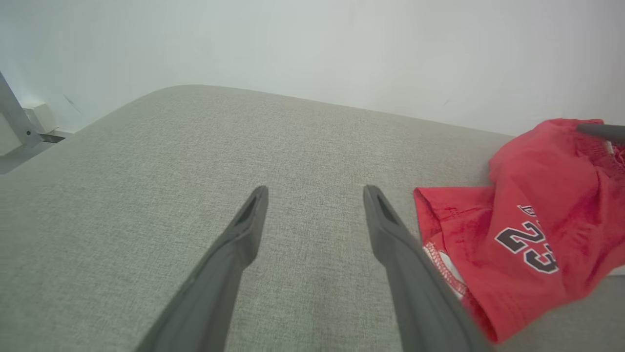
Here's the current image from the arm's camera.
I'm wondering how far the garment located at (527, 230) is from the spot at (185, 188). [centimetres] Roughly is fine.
27 centimeters.
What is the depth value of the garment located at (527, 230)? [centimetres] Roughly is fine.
16 centimeters.
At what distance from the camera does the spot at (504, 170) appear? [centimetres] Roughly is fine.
23 centimeters.
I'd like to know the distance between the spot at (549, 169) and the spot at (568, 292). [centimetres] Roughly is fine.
11 centimeters.
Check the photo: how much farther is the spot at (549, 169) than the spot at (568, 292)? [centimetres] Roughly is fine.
4 centimeters.
